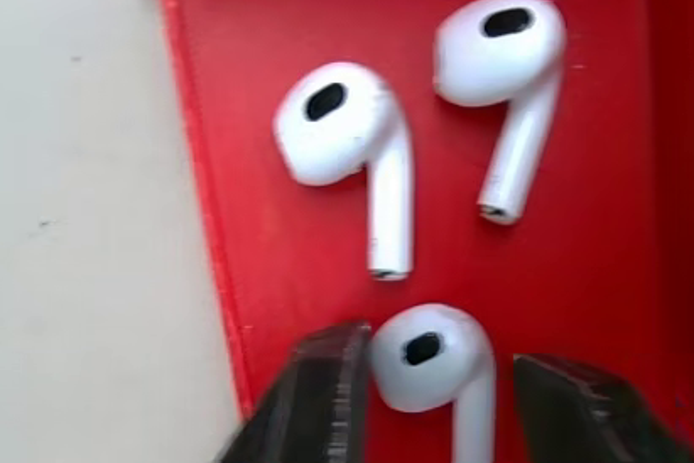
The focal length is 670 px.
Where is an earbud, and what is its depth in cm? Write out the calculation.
Position in the image: (340, 122)
Edges: (311, 73), (410, 269)
Apparent span = √((410 - 311)² + (269 - 73)²) = 220 px
Physical span ≈ 3.4 cm
Distance from the camera = focal length × physical span / apparent span = 670 × 3.4 / 220 = 10.4 cm
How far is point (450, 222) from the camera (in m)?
0.112
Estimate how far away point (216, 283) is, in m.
0.112
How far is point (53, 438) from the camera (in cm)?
11.8
